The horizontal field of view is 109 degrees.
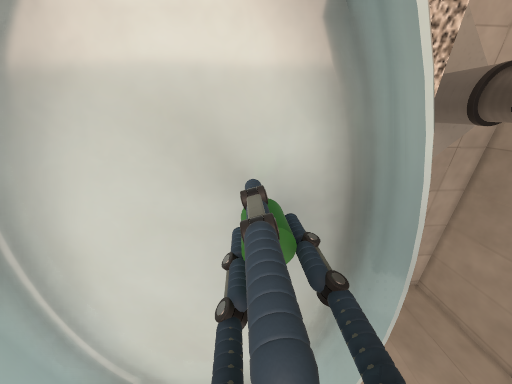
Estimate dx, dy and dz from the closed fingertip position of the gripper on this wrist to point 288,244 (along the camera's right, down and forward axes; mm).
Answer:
(19, 14, -30)

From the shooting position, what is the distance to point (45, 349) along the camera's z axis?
0.937 ft

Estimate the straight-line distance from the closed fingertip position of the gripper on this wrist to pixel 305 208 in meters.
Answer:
0.106

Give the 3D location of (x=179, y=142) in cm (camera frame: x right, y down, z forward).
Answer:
(-8.8, -5.7, 21.0)

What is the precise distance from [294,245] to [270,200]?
0.051 m

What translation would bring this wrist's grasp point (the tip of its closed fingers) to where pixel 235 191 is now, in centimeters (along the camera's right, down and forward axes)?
(-3.3, -2.8, 6.6)

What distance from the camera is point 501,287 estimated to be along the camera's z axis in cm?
112.6

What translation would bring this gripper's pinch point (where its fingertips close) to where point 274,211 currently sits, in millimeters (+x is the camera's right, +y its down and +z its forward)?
(10, -10, -15)

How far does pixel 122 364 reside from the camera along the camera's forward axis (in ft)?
1.234

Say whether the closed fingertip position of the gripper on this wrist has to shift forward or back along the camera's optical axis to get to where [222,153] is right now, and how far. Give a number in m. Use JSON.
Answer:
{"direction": "forward", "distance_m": 0.045}

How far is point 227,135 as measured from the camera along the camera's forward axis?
0.692 feet

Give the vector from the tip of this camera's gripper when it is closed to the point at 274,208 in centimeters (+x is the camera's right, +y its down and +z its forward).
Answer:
(1.0, -1.2, -1.0)

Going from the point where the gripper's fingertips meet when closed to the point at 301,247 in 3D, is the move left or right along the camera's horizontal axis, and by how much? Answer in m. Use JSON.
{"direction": "right", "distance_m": 0.029}

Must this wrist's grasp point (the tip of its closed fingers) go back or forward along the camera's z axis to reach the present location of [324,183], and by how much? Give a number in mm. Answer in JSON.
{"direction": "forward", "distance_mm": 71}

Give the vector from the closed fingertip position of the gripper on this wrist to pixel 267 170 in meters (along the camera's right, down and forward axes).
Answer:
(0.008, -0.055, 0.058)

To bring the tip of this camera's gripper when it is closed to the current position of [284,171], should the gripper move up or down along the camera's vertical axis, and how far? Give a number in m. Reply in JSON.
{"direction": "up", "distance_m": 0.054}

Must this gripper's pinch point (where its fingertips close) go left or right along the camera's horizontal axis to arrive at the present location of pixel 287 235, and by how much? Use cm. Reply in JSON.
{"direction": "right", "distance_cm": 1.8}

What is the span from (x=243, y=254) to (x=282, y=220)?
0.041 m

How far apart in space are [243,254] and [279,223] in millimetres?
37

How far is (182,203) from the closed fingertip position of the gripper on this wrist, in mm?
124
